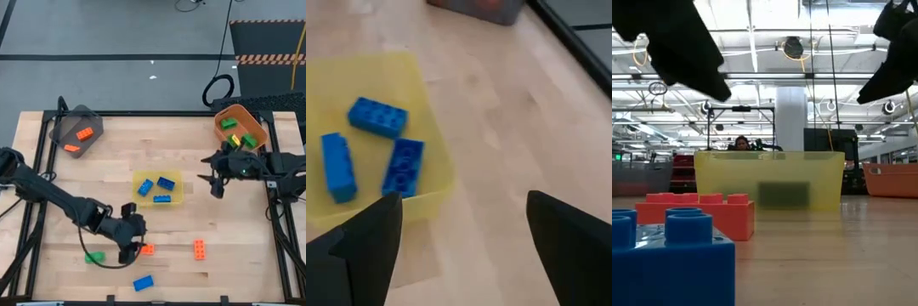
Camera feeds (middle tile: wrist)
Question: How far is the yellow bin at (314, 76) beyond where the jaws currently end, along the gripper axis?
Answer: Close to 0.210 m.

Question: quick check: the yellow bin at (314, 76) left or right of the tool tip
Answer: My answer: left.

